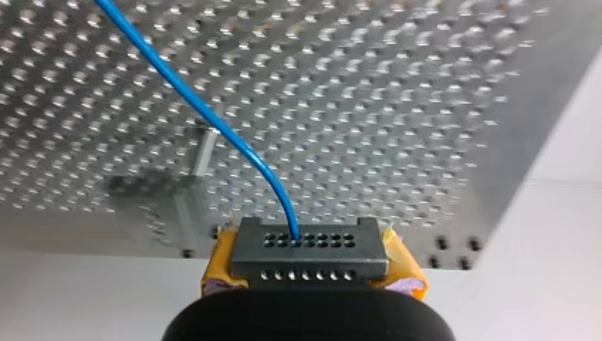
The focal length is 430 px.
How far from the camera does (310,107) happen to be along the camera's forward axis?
30.0 centimetres

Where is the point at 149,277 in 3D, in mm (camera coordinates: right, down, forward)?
(-159, 99, 446)

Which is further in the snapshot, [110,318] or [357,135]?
[110,318]

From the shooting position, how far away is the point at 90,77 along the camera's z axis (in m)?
0.29

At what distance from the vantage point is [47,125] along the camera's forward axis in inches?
12.36

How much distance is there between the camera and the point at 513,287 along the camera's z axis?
22.99 inches

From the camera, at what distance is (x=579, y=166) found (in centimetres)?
85.3

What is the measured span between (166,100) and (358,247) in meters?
0.23

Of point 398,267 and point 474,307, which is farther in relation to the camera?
point 474,307

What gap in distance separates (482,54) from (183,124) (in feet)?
0.68

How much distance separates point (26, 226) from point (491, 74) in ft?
1.34

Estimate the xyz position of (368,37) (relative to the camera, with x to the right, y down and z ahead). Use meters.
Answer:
(0.041, -0.089, 0.264)

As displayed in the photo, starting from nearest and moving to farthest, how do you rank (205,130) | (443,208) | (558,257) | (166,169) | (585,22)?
(585,22) → (205,130) → (166,169) → (443,208) → (558,257)

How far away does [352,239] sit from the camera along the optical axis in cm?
11.5

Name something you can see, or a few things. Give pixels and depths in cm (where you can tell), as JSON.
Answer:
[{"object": "grey connector", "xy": [310, 257], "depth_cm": 10.7}, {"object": "blue cable", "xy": [206, 112]}]

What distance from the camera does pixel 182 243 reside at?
40.7cm

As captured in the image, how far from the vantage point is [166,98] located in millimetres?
297

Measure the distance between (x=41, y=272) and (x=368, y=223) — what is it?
43.4cm
